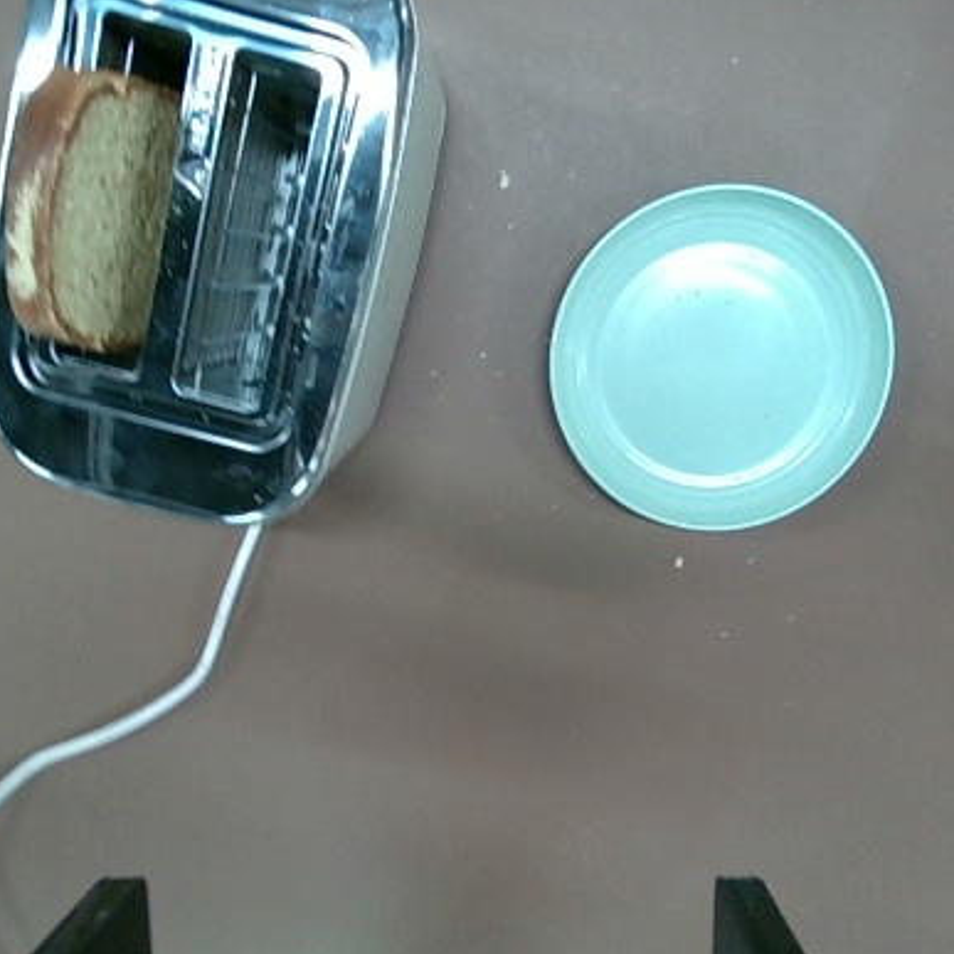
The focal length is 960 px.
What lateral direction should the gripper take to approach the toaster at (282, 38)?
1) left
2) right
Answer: 1
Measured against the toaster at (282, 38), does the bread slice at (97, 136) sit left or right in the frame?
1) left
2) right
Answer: 1
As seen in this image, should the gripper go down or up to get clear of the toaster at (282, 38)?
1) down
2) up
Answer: 1
